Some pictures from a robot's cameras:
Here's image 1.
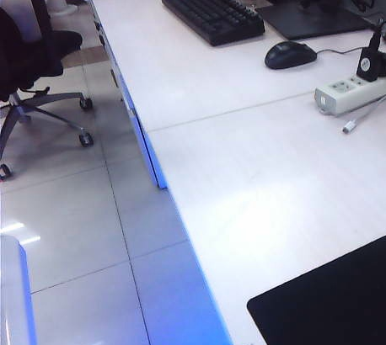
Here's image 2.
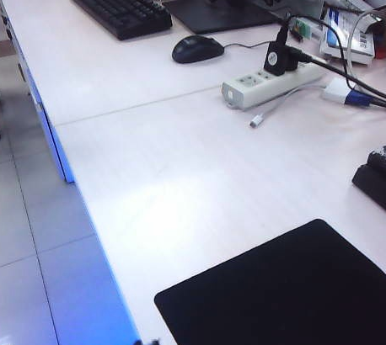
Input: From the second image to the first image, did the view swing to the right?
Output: No.
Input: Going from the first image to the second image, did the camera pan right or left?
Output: Right.
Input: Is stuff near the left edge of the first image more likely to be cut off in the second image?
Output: Yes.
